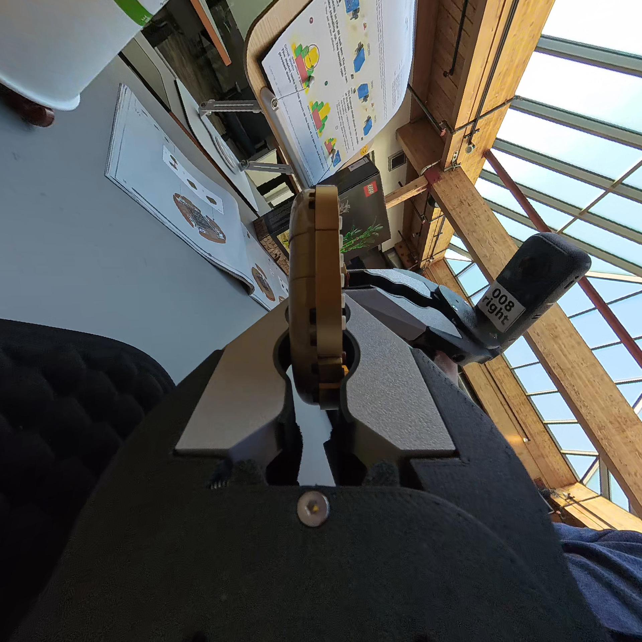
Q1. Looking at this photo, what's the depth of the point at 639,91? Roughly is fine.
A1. Approximately 10 feet

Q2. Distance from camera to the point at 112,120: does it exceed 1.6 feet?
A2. No

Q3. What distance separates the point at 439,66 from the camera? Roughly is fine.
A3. Approximately 13 feet

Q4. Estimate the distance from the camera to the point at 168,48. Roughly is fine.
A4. Approximately 10 feet

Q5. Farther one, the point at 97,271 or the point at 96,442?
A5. The point at 97,271

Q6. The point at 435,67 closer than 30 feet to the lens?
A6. Yes

